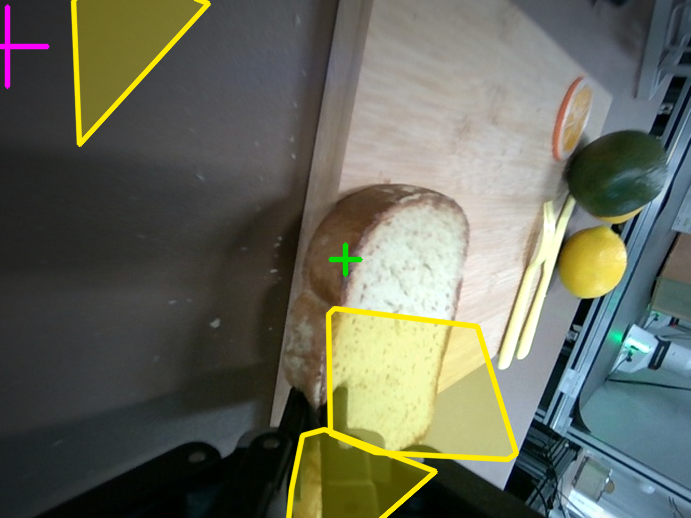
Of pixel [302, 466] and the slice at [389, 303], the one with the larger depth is the slice at [389, 303].
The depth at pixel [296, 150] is 6.0 inches.
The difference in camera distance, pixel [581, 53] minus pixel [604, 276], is -4.8 inches.
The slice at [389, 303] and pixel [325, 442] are 2.5 inches apart.
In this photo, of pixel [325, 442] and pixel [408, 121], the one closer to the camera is pixel [325, 442].
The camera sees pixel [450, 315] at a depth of 8.4 inches.
